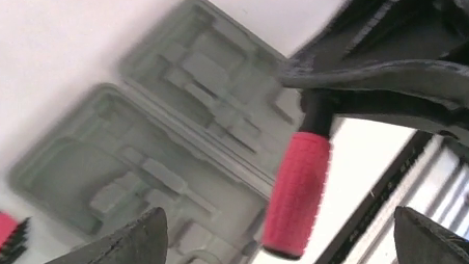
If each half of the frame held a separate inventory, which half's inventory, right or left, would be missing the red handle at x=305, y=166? Left
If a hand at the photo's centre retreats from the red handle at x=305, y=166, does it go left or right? Left
